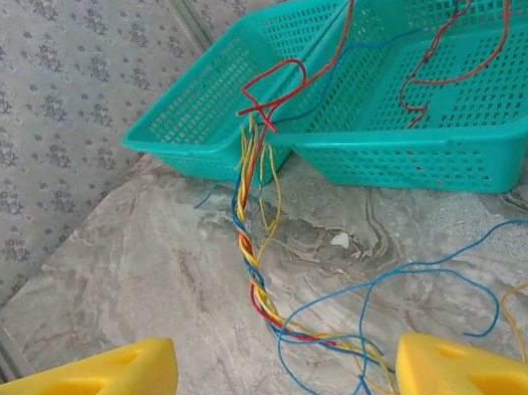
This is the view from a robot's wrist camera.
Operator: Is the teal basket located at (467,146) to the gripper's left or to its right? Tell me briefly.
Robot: Right, no doubt.
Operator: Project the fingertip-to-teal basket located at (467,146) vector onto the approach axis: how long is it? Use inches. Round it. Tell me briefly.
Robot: I'd say 8 inches.
